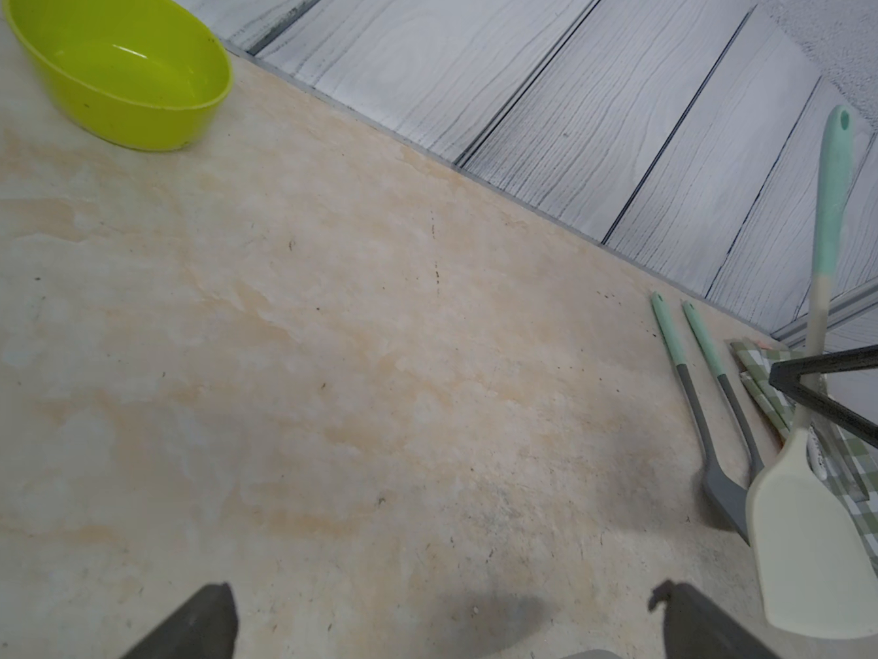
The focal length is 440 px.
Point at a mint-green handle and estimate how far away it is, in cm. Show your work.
Location: (656, 298)
Edge pixels: (653, 293), (681, 364)
Apparent size = sqrt((681 - 653)**2 + (364 - 293)**2) = 76 px
True size ~ 10.0 cm
Distance from the camera = focal length * true size / apparent size = 440 * 10.0 / 76 = 57.9 cm
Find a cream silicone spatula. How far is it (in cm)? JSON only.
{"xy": [818, 582], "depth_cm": 26.4}
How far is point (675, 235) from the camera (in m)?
0.584
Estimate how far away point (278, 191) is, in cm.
33.9
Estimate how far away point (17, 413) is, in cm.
19.8
